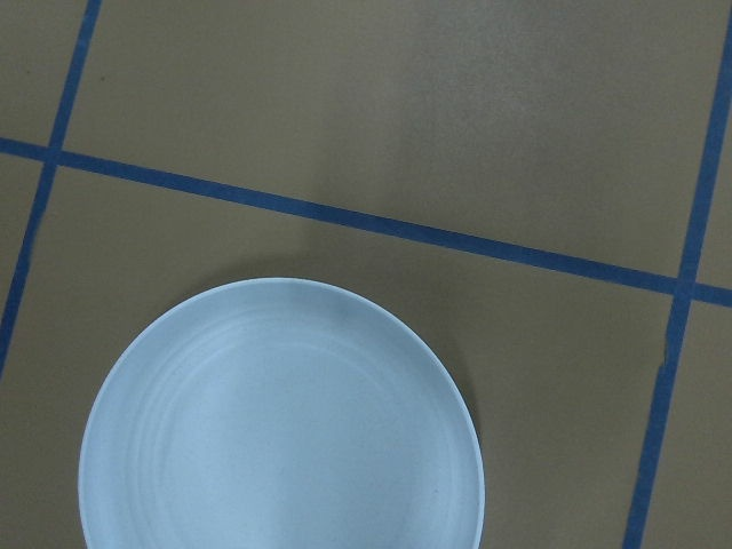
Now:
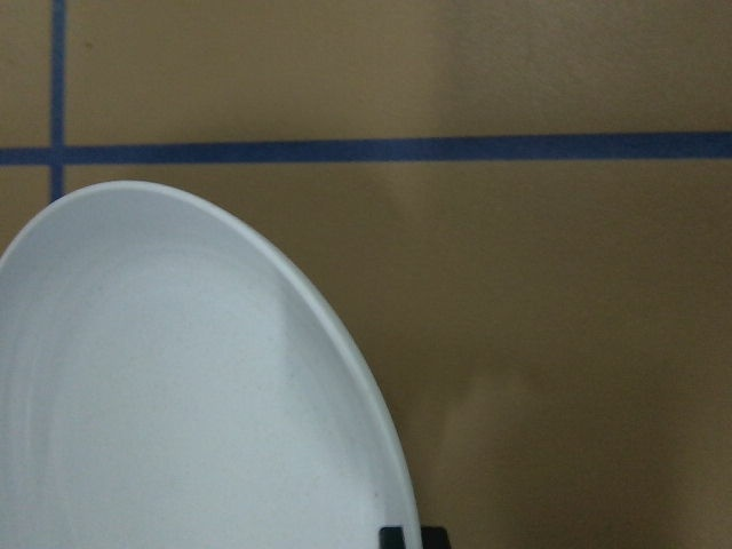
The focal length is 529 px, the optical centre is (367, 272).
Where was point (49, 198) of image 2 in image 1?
[37, 189]
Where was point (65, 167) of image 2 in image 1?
[58, 167]
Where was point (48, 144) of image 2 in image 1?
[46, 145]
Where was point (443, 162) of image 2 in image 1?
[353, 230]
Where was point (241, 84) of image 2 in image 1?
[220, 140]
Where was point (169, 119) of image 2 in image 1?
[157, 151]
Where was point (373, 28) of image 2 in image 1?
[323, 128]
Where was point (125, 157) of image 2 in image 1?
[113, 170]
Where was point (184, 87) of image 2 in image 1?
[174, 131]
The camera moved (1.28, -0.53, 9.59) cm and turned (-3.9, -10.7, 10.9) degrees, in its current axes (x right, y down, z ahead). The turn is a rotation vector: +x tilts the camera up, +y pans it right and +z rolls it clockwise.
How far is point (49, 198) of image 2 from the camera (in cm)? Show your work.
Same point in image 1: (37, 189)
Lens distortion: small
Without the rotation = (37, 189) rotated by (3.9, 10.7, -10.9) degrees = (147, 211)
Parallax in x = 147 − 49 = 98 px
Pixels from centre = 147 − 367 = -220 px
Depth = (focal length × move right − pixels from centre × move ahead) / parallax = (529 × 1.28 − (-220) × 9.59) / 98 = (677.12 − (-2109.8)) / 98 = 2786.92 / 98 = 28.4 cm
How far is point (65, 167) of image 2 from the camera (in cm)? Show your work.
Same point in image 1: (58, 167)
Lens distortion: small
Without the rotation = (58, 167) rotated by (3.9, 10.7, -10.9) degrees = (160, 187)
Parallax in x = 160 − 65 = 95 px
Pixels from centre = 160 − 367 = -207 px
Depth = (focal length × move right − pixels from centre × move ahead) / parallax = (529 × 1.28 − (-207) × 9.59) / 95 = (677.12 − (-1985.13)) / 95 = 2662.25 / 95 = 28.0 cm
